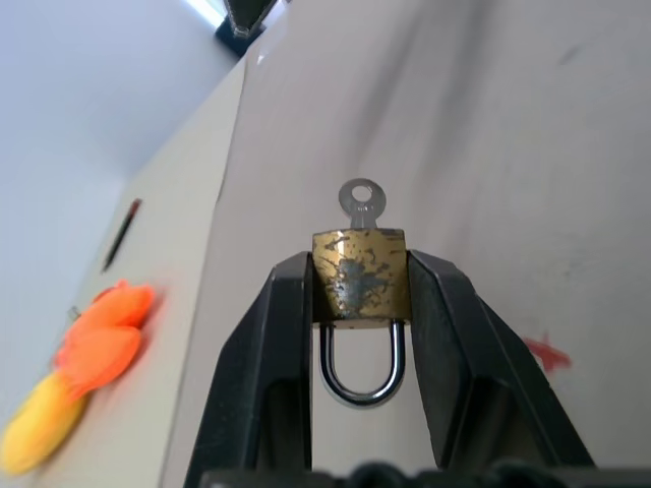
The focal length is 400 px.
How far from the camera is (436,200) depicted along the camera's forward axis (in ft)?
0.571

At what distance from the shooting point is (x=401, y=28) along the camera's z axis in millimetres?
274

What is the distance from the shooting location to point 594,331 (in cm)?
11.0

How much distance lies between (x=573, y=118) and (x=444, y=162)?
0.053 m

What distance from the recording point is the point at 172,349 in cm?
30.0

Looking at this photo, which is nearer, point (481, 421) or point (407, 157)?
point (481, 421)

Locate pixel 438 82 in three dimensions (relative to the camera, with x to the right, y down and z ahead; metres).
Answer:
(0.061, -0.086, 0.214)

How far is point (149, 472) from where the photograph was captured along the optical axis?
0.245 metres

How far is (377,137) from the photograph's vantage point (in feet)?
0.755

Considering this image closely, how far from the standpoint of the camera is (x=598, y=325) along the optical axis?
0.110 m

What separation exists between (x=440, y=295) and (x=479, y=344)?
0.039ft

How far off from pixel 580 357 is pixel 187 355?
242mm

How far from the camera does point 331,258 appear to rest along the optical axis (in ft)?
0.291

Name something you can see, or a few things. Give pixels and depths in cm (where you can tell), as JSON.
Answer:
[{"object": "brass padlock", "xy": [358, 276], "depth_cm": 8.7}, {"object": "key", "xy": [360, 207], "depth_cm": 9.7}, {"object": "silvery shackle", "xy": [358, 371]}]

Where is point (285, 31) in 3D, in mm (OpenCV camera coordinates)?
(-50, -269, 503)

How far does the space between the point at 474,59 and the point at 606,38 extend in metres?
0.061

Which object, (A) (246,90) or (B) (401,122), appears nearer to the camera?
(B) (401,122)

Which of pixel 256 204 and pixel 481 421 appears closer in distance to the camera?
pixel 481 421
